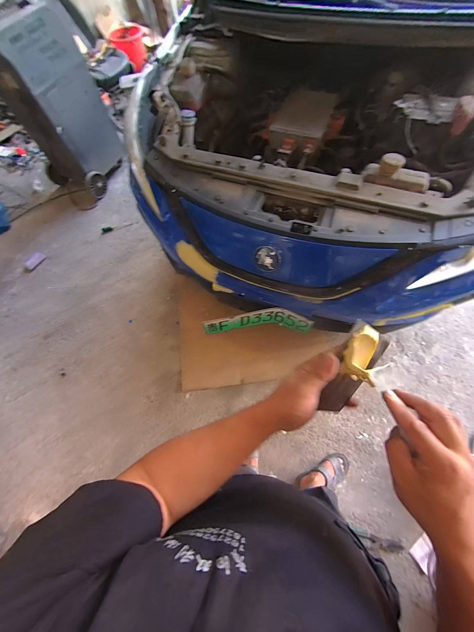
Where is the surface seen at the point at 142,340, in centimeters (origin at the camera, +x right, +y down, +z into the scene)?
(-61.1, 15.8, 155.2)

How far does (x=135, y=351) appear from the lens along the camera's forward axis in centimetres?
150.6

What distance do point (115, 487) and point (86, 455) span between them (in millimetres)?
1298

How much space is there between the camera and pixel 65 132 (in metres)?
1.795

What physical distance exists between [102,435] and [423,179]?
5.816 ft

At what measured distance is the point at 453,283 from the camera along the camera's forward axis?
2.898 feet

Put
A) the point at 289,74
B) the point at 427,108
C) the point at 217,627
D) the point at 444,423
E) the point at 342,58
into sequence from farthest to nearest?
the point at 289,74, the point at 342,58, the point at 427,108, the point at 444,423, the point at 217,627

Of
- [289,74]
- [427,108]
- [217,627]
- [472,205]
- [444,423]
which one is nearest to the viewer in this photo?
[217,627]

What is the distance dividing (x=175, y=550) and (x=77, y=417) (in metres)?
1.435

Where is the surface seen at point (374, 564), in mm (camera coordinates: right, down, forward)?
(177, 319, 306)

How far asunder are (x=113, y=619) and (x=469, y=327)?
6.346 feet

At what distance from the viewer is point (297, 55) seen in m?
1.120

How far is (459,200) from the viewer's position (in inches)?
28.40

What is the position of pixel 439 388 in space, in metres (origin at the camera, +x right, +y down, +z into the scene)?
(1.083, 0.387, 1.277)

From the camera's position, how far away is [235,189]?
0.861 metres

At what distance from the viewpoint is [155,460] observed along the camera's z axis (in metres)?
0.320

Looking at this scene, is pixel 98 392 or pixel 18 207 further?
pixel 18 207

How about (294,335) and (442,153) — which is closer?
(442,153)

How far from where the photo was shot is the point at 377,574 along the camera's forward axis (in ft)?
0.973

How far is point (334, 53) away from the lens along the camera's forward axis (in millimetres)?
1068

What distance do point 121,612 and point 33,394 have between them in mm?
1727

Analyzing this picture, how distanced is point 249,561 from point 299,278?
1.168 m

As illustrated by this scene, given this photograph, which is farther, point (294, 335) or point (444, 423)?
point (294, 335)
